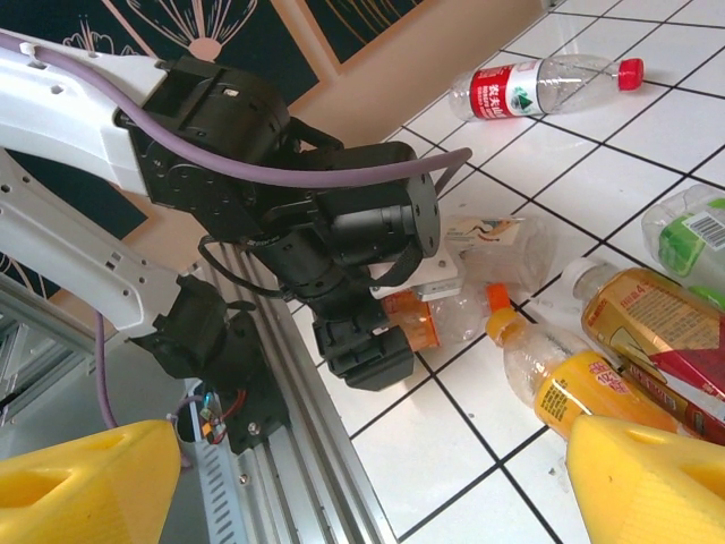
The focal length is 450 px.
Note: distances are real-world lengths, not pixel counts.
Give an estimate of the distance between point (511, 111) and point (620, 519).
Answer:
570 millimetres
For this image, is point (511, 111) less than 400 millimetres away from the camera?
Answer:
no
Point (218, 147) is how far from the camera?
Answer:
211 millimetres
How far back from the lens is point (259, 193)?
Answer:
235 millimetres
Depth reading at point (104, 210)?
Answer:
670 millimetres
